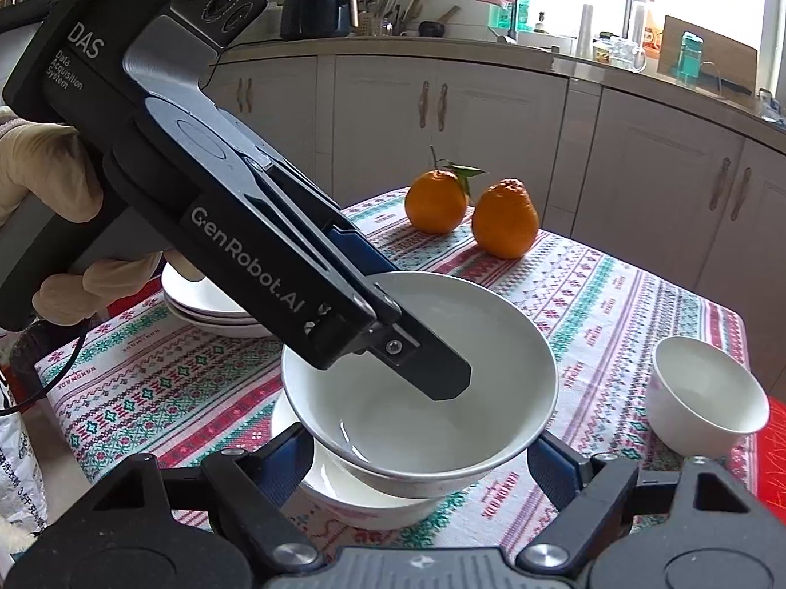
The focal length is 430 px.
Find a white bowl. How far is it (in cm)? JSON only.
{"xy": [704, 401], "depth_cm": 30.0}
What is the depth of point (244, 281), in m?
0.09
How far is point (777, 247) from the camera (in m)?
0.79
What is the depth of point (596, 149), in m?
0.95
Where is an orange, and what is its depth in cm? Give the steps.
Position in the image: (504, 223)
Edge pixels: (488, 190), (521, 256)
Size in the image = √((521 - 488)² + (256 - 190)²) = 74 px
Real size ≈ 8.6 cm
Depth = focal length · real size / size in the image = 430 · 8.6 / 74 = 50.0 cm
